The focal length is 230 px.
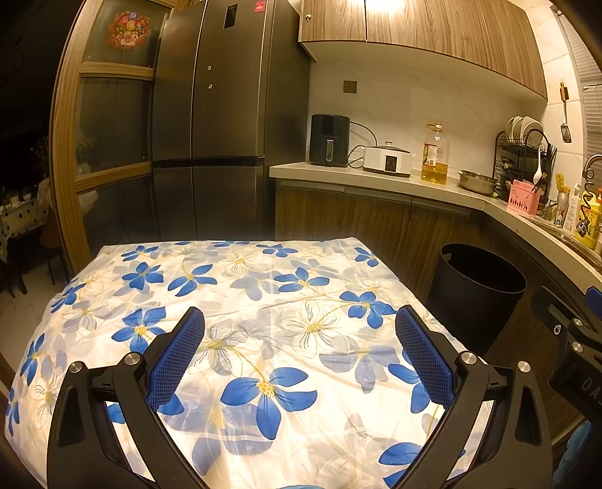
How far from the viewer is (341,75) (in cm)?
120.8

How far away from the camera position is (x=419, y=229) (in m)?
0.920

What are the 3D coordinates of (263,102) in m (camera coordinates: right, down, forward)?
(-0.149, -0.596, 0.824)

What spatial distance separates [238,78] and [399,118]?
99.5cm

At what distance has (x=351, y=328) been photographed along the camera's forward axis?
0.321m

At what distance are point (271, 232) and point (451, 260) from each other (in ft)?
2.752

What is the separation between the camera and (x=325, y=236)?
106.9 centimetres

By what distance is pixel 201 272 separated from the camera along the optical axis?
1.416 ft

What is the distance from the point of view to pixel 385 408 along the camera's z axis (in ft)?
0.668

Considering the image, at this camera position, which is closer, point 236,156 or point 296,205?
point 236,156

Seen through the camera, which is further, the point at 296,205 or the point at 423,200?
the point at 296,205

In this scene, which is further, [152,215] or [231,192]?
[152,215]

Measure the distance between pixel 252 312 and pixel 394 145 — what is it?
4.509 ft

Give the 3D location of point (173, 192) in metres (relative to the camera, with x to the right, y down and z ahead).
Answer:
(-0.672, -0.285, 1.090)

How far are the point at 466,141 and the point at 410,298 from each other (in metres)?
1.359

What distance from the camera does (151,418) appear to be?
0.040m

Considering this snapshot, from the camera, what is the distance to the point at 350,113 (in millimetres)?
1295

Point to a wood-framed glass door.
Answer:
[113, 124]
